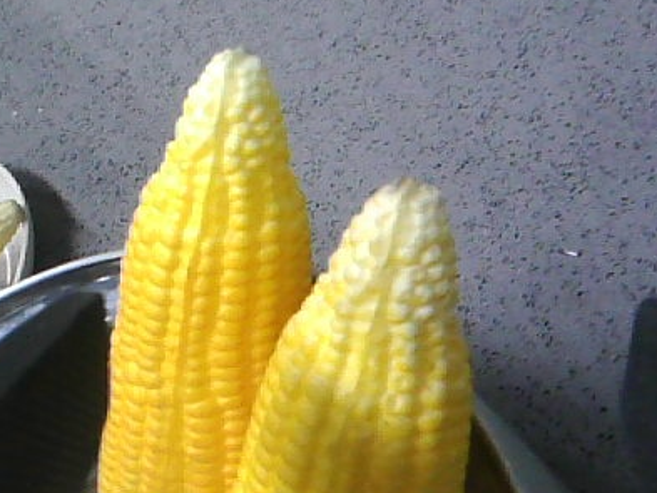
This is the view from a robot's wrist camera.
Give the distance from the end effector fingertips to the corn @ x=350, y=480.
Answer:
38 mm from the fingertips.
